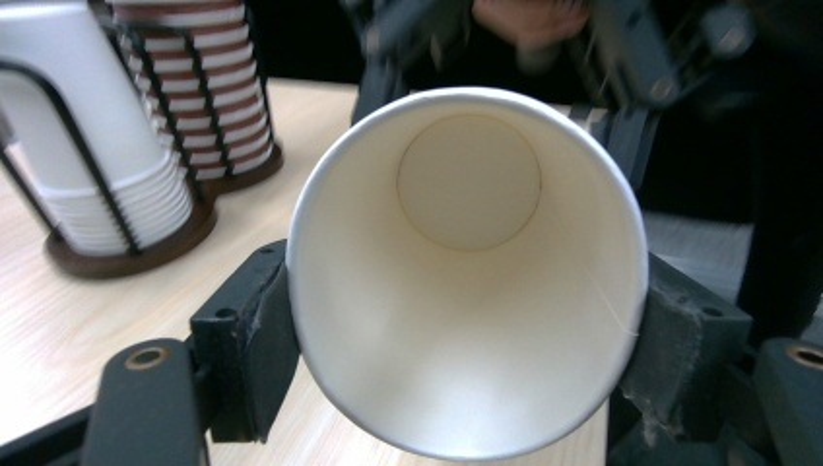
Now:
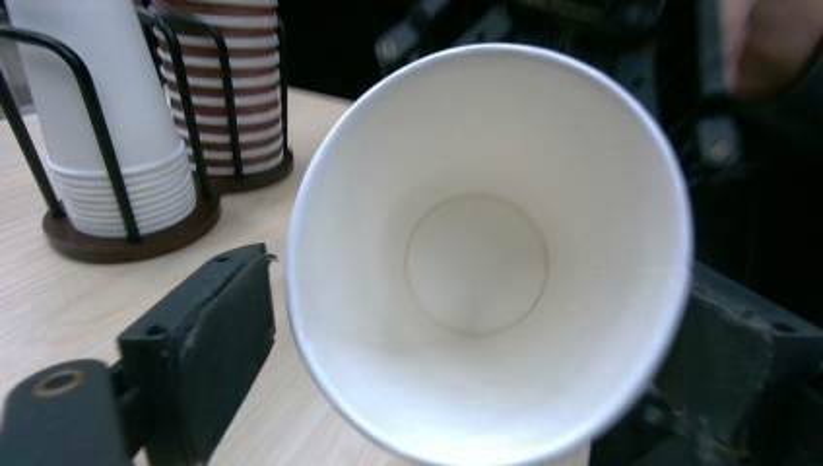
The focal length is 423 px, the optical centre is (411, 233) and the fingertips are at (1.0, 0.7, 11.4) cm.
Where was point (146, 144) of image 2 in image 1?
[131, 156]
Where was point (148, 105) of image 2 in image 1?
[127, 118]
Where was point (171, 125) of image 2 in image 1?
[154, 134]
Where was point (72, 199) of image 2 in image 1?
[70, 220]
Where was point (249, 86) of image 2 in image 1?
[226, 83]
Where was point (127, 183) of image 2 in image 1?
[119, 198]
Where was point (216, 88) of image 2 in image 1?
[193, 91]
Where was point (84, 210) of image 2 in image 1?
[82, 230]
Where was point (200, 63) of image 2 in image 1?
[173, 67]
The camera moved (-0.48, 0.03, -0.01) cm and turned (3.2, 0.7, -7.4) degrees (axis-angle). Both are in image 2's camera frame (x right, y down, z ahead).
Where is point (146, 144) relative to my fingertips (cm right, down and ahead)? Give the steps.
In image 1: (131, 156)
Lens distortion: small
Without the rotation = (131, 156) rotated by (-3.2, -0.7, 7.4) degrees = (137, 144)
Parallax in x = 137 - 146 = -9 px, too small to triangulate
Estimated depth ≈ 24.9 cm
Right of the camera ≈ -15.8 cm
Down from the camera ≈ -5.3 cm
From the fingertips = (right, down, depth) - fingertips = (-15.8, -5.3, 24.9) - (1.0, 0.7, 11.4) = (-16.8, -6.0, 13.5) cm
Would closing now pinch that exact spot? no
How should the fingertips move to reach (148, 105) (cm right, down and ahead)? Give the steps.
In image 1: (127, 118)
Lens distortion: small
Without the rotation = (127, 118) rotated by (-3.2, -0.7, 7.4) degrees = (140, 107)
Parallax in x = 140 - 148 = -8 px, too small to triangulate
Estimated depth ≈ 24.5 cm
Right of the camera ≈ -15.4 cm
Down from the camera ≈ -7.5 cm
From the fingertips = (right, down, depth) - fingertips = (-15.4, -7.5, 24.5) - (1.0, 0.7, 11.4) = (-16.4, -8.2, 13.1) cm
Would closing now pinch that exact spot? no
